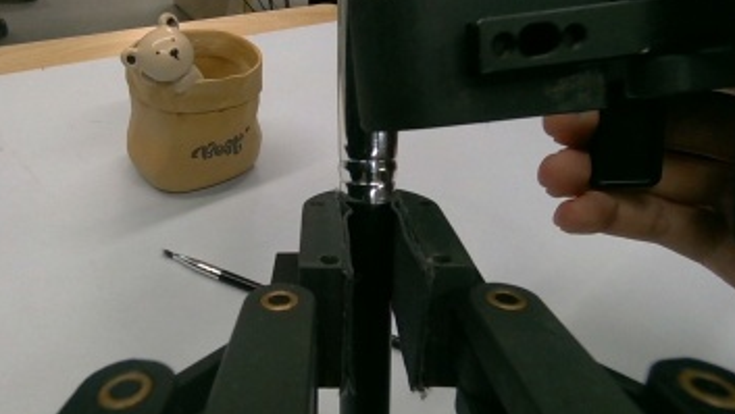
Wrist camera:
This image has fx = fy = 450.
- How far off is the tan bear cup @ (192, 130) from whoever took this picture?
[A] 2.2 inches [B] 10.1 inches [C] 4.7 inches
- [B] 10.1 inches
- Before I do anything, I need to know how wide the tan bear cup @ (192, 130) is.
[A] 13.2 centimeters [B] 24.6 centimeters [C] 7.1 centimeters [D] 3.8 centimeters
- [C] 7.1 centimeters
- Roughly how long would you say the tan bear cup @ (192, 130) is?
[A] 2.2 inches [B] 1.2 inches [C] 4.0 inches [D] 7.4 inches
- [C] 4.0 inches
